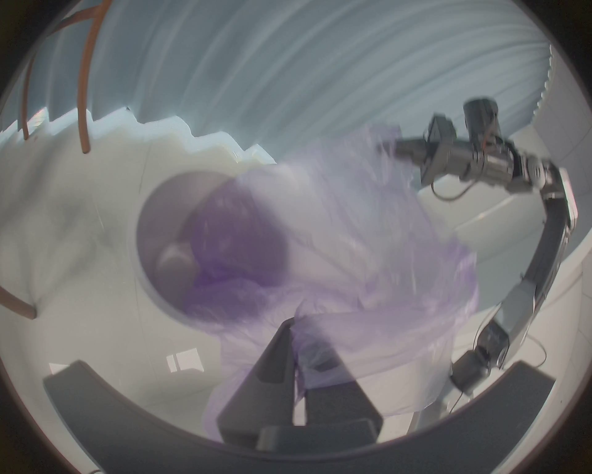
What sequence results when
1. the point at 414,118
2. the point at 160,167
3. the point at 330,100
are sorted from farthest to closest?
1. the point at 414,118
2. the point at 330,100
3. the point at 160,167

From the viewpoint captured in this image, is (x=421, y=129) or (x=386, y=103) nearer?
(x=386, y=103)

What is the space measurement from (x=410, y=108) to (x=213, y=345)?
49.35 inches

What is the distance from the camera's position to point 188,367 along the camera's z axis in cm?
24.2

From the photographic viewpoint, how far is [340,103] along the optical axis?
0.514 meters

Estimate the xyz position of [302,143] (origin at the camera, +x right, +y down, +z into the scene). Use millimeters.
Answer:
(33, -436, 678)

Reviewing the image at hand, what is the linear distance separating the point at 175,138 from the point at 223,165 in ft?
0.704

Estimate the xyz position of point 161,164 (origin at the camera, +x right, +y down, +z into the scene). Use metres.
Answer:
(-0.409, -0.223, 0.372)

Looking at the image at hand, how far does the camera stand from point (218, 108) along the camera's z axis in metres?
0.413

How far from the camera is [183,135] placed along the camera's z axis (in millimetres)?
460

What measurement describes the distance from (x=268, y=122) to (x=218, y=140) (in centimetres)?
23.6

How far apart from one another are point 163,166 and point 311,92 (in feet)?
1.994

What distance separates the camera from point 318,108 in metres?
0.551

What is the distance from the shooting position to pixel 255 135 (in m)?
0.566

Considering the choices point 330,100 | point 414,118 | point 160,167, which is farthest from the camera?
point 414,118

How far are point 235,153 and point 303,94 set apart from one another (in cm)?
38.1

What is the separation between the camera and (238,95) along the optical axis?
1.387 feet

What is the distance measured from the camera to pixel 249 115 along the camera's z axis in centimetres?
52.0

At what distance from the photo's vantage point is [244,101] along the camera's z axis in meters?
0.474

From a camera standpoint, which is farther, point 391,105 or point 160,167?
point 391,105

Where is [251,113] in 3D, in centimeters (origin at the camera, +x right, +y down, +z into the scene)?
(-17.1, -48.1, 51.3)

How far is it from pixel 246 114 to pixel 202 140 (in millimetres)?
204

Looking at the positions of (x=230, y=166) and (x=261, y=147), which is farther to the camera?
(x=261, y=147)
